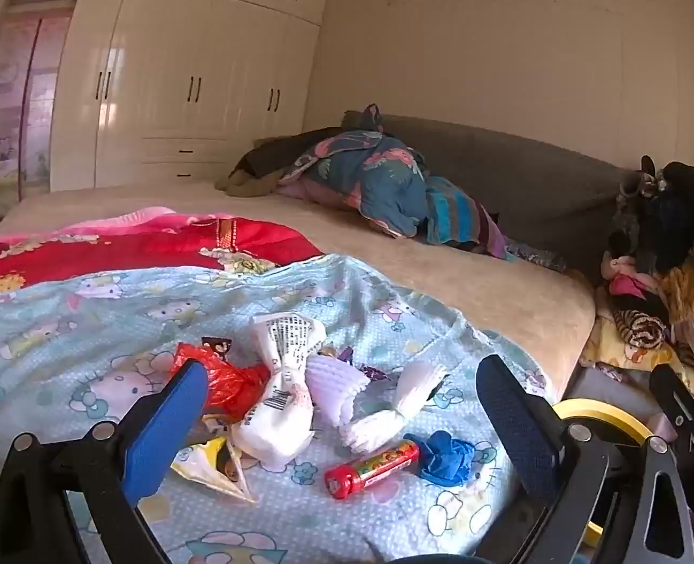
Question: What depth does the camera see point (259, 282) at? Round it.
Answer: 0.6m

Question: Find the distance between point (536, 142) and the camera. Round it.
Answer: 1.6m

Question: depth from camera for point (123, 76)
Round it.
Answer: 1.7m

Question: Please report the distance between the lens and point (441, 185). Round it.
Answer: 1.4m

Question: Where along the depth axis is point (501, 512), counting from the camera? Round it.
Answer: 0.3m

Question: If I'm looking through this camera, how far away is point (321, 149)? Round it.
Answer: 1.5m

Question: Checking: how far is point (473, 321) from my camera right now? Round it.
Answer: 0.7m

